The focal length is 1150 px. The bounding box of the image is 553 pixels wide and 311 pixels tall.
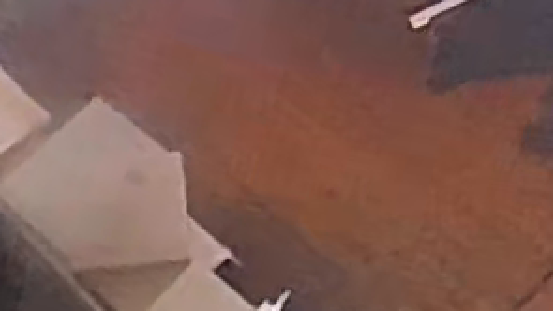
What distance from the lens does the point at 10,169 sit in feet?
1.755

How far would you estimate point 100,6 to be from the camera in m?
0.605

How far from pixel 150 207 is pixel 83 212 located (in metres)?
0.029

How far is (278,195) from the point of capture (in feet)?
1.732

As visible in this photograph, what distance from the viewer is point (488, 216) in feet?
1.676

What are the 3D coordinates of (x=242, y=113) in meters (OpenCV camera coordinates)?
(-0.016, -0.020, 0.555)

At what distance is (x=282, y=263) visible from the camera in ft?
1.670

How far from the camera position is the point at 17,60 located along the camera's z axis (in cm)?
58.6

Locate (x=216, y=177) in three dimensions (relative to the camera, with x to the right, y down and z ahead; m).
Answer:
(-0.027, 0.010, 0.538)

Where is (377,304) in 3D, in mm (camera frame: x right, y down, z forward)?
(43, 63, 491)

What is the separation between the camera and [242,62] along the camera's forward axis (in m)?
0.574

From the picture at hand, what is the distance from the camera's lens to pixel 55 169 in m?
0.527

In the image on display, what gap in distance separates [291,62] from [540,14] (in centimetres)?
12.8

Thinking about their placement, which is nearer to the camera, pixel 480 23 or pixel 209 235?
pixel 209 235

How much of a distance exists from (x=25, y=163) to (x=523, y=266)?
228 mm

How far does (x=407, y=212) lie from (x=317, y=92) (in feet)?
0.263

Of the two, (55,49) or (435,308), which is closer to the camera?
(435,308)

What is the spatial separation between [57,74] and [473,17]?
0.208 metres

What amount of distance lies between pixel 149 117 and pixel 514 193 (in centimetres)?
17.7

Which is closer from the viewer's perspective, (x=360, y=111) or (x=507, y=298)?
(x=507, y=298)

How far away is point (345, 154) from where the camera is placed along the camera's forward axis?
0.533m
